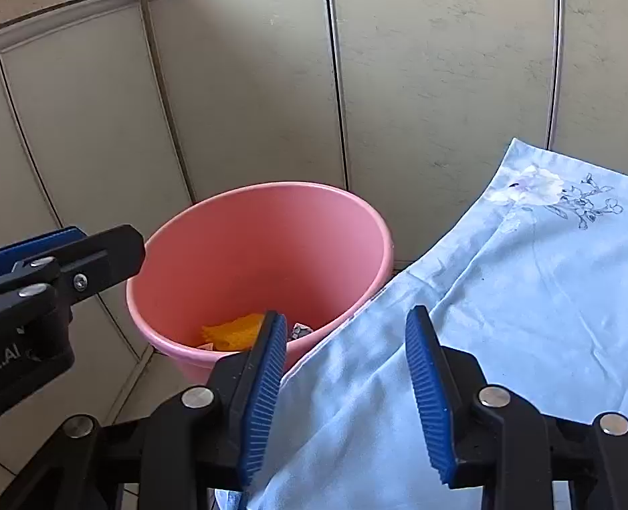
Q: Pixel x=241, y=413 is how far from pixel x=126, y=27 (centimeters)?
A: 81.8
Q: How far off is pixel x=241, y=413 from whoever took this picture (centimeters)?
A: 8.0
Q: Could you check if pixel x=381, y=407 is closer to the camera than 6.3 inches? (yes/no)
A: No.
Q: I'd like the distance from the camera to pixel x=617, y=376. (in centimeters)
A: 19.8
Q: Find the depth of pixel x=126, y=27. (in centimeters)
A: 65.3
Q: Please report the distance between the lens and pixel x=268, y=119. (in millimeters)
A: 782
